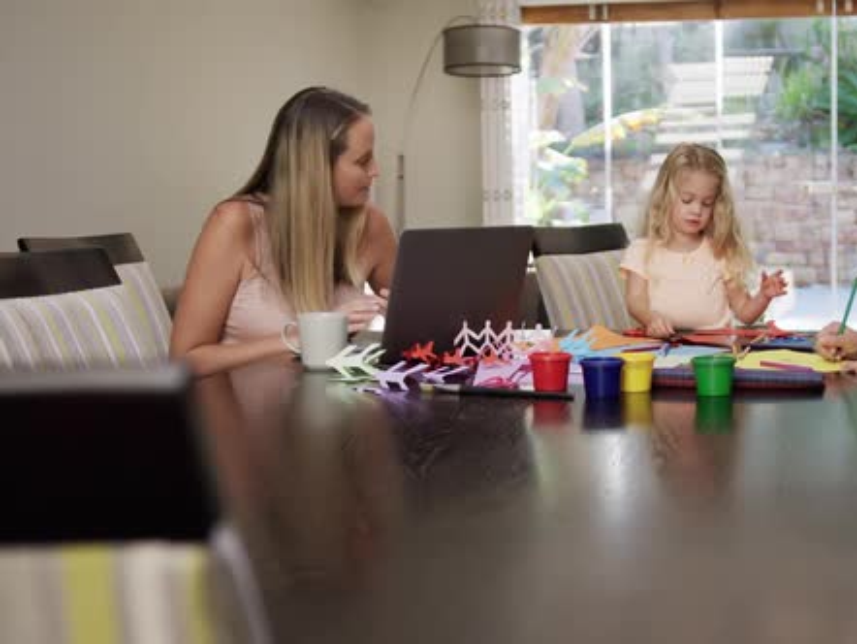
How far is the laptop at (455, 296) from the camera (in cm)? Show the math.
Endpoints: (390, 294), (523, 294)
Actual size ~ 22.5 cm
Apparent size = 523 - 390 = 133 px
Focal length ~ 1210 px
Distance from the camera = focal length * actual size / apparent size = 1210 * 22.5 / 133 = 204.7 cm
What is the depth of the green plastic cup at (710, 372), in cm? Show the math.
Endpoints: (714, 353), (714, 397)
Actual size ~ 6.4 cm
Apparent size = 397 - 353 = 44 px
Distance from the camera = focal length * actual size / apparent size = 1210 * 6.4 / 44 = 176.0 cm
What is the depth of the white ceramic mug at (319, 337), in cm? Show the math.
Endpoints: (282, 335), (347, 335)
Actual size ~ 11.2 cm
Apparent size = 347 - 282 = 65 px
Distance from the camera = focal length * actual size / apparent size = 1210 * 11.2 / 65 = 208.5 cm
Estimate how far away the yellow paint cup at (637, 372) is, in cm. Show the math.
Endpoints: (637, 351), (637, 393)
Actual size ~ 6.3 cm
Apparent size = 393 - 351 = 42 px
Distance from the camera = focal length * actual size / apparent size = 1210 * 6.3 / 42 = 181.5 cm
